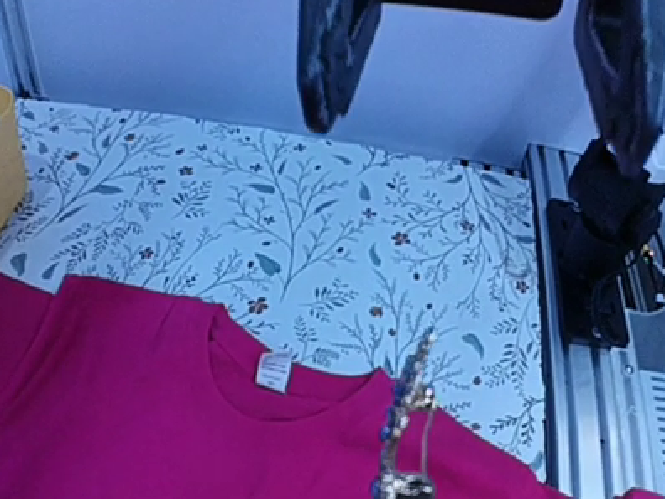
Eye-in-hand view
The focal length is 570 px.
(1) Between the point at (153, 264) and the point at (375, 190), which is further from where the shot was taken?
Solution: the point at (375, 190)
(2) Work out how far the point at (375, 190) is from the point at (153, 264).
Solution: 0.247m
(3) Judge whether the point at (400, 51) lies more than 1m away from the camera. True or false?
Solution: false
